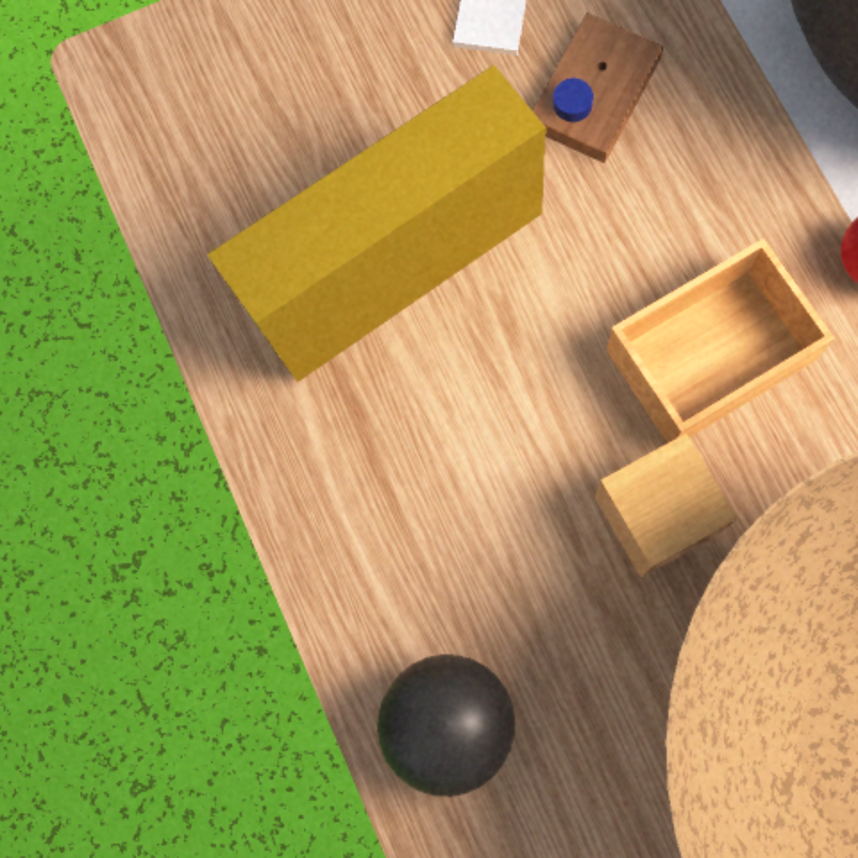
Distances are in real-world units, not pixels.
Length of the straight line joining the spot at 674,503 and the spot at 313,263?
0.178 m
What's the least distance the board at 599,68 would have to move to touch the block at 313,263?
0.022 m
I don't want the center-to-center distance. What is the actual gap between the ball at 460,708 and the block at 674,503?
0.077 m
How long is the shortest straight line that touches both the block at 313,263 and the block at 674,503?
0.127 m
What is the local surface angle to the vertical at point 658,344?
90 deg
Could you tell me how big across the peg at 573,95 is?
0.019 m
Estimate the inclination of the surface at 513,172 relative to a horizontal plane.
90 deg
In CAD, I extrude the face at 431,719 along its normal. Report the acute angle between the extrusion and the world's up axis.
10 deg
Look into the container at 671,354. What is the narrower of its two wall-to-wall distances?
0.050 m
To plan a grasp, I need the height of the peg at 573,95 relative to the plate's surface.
0.008 m
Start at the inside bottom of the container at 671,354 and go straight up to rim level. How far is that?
0.031 m
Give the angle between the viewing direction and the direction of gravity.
15 deg
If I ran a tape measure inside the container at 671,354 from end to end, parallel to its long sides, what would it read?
0.075 m
